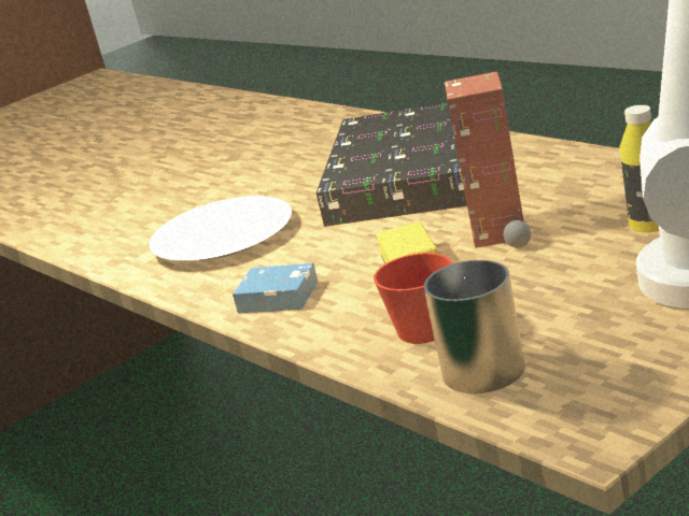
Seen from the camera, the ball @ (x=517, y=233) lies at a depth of 153 cm.
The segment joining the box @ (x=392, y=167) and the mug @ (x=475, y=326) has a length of 56 cm.
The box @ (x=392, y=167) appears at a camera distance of 175 cm.
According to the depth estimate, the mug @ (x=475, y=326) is 123 cm from the camera.
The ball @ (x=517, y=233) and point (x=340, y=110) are 76 cm apart.
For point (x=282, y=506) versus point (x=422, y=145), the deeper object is point (x=282, y=506).
